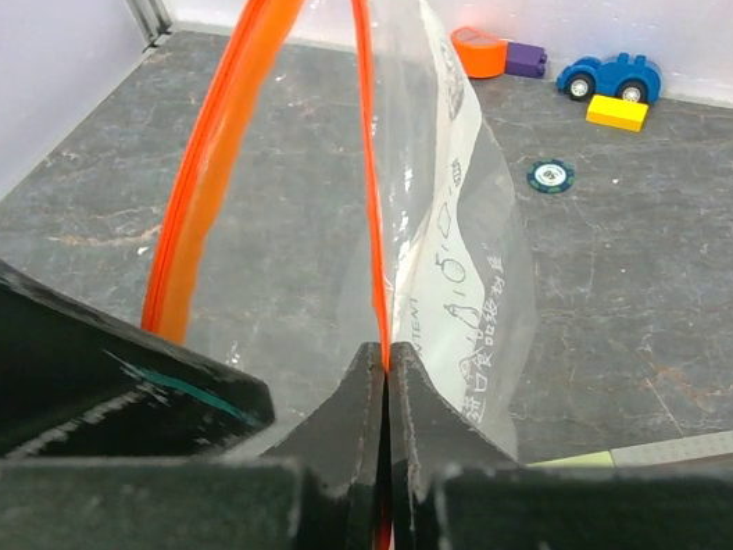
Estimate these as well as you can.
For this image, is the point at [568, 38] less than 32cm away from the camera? No.
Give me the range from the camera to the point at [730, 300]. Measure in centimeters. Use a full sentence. The camera sees the point at [730, 300] at a depth of 42.3cm.
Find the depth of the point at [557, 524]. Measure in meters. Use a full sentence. From the lens, the point at [557, 524] is about 0.031m away.
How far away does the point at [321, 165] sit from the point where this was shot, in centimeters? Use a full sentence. From the viewpoint of this photo, the point at [321, 165] is 55.0cm away.
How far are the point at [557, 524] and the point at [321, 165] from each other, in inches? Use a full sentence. As the crow flies, the point at [557, 524] to the point at [321, 165] is 21.0in.
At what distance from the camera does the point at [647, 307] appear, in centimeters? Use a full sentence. The point at [647, 307] is at a depth of 43.1cm.
